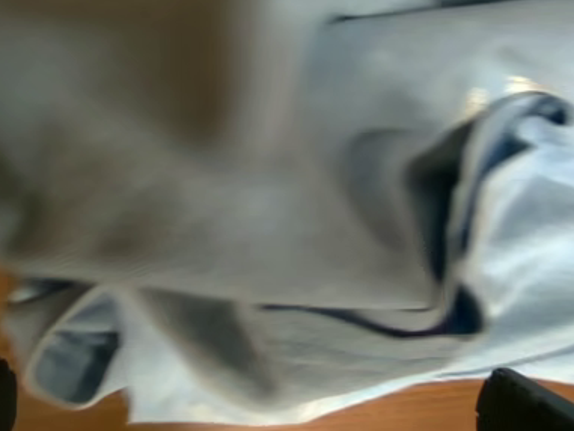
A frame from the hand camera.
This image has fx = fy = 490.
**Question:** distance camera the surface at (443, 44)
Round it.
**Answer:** roughly 13 cm

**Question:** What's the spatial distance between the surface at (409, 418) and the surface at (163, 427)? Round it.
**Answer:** roughly 12 cm

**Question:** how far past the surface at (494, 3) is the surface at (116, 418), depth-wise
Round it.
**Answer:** roughly 9 cm

